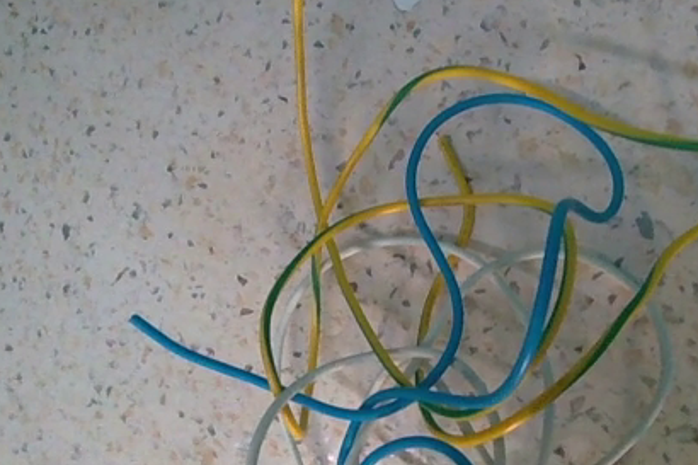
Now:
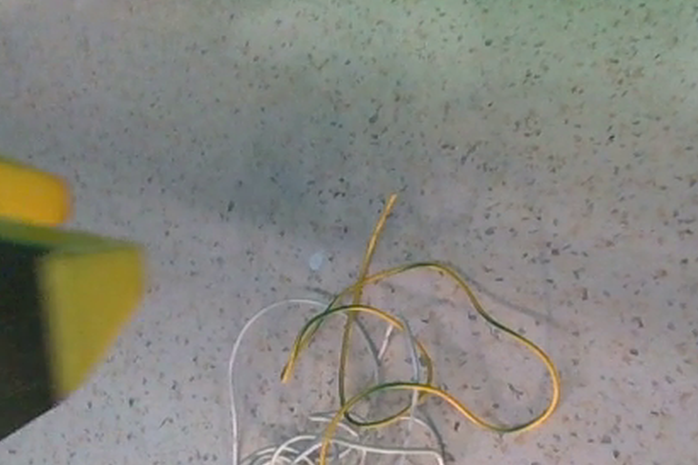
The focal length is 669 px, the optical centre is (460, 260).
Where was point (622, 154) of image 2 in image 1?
out of view
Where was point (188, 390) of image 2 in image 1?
[160, 224]
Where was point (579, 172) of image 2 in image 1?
out of view
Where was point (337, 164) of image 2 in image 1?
out of view
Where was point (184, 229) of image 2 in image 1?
out of view
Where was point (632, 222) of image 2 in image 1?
out of view
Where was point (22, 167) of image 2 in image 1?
out of view
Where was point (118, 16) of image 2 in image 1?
out of view
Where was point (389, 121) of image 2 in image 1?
out of view
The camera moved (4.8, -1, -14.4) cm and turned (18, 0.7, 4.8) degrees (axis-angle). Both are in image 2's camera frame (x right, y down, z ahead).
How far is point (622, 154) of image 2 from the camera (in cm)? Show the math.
Same point in image 1: out of view, so can't triangulate
Estimated depth ≈ 25.6 cm
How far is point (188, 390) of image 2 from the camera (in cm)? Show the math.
Same point in image 1: (160, 224)
Lens distortion: small
Without the rotation = (160, 224) rotated by (-18, -0.7, -4.8) degrees = (145, 466)
Parallax in y = 466 - 390 = 76 px
Pixels from centre = 466 - 260 = 206 px
Depth = (focal length · move down - pixels from centre · move ahead) / parallax = (669 · (-1) - 206 · (-14.4)) / 76 = (-669 - (-2966.4)) / 76 = 2297.4 / 76 = 30.2 cm
